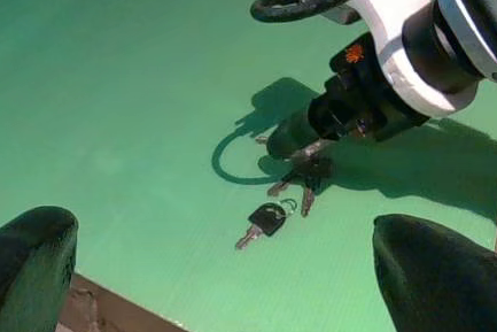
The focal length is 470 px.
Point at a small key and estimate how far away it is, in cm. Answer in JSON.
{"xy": [266, 219], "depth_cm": 30.5}
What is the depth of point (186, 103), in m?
0.377
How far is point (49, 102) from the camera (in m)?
0.392
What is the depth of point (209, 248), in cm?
29.9
